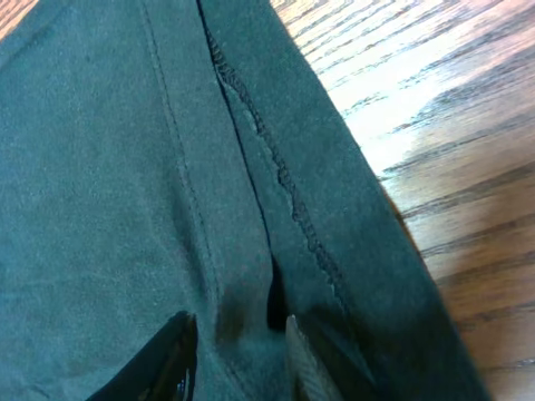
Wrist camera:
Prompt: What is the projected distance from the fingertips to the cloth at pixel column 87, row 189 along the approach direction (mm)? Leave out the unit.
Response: 62

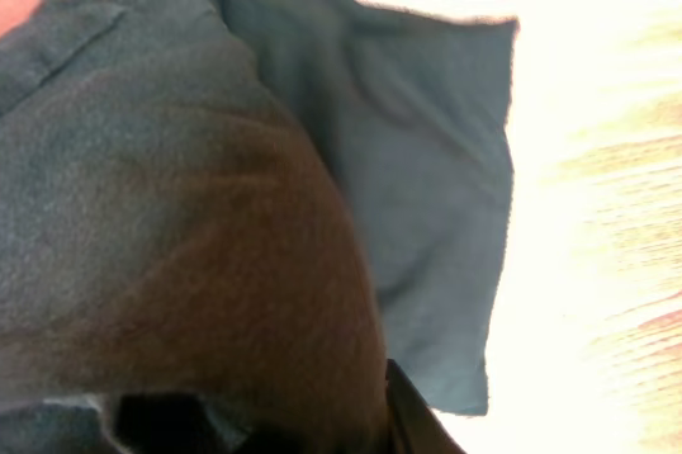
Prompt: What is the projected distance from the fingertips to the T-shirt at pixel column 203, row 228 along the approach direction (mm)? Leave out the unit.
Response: 51

